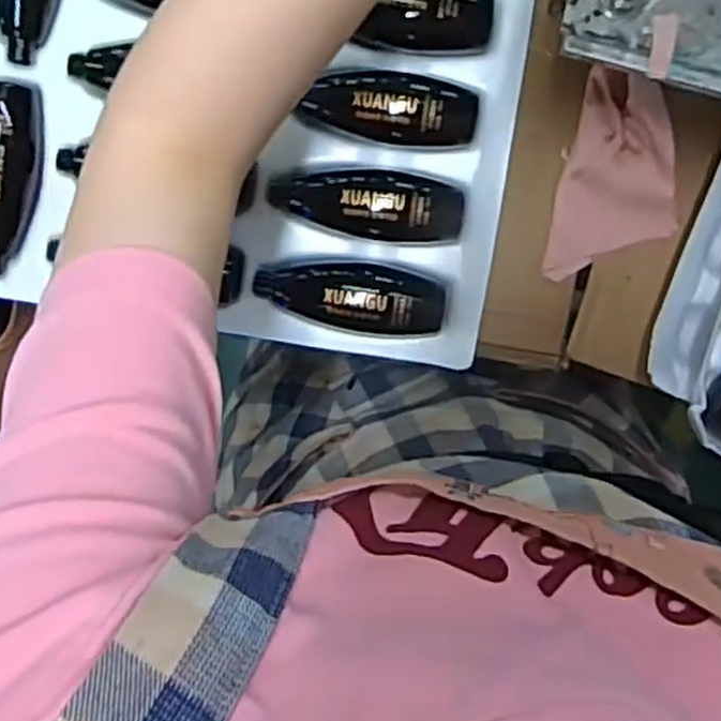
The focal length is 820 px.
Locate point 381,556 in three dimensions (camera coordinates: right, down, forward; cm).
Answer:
(0.7, 6.3, 27.1)

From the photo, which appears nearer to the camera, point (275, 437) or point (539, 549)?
point (539, 549)

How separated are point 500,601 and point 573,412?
0.31 m

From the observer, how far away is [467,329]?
0.45m

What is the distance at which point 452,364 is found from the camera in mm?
453

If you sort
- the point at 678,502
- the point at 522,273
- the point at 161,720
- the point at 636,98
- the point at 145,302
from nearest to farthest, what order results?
the point at 161,720 → the point at 145,302 → the point at 636,98 → the point at 522,273 → the point at 678,502

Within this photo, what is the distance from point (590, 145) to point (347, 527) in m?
0.26

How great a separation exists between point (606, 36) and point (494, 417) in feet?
0.85

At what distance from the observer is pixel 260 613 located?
0.755 feet

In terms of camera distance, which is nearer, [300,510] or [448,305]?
[300,510]

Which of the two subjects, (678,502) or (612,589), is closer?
(612,589)

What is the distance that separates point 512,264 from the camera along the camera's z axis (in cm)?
46.4

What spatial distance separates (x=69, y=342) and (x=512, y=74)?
0.28m

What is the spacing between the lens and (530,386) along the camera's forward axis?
0.59 metres

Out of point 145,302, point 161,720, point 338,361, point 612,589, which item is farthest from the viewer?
point 338,361

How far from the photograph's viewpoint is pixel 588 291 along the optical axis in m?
0.46

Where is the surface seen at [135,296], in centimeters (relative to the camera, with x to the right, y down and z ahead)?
(-7.2, -2.1, 26.3)

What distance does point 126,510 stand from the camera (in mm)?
233

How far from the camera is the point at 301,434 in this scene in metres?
0.58

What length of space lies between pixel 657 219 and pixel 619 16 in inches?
6.53

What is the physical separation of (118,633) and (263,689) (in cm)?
4.2

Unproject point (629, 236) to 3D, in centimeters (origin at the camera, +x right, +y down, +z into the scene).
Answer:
(14.8, -6.9, 45.1)

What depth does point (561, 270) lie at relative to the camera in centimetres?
45.9
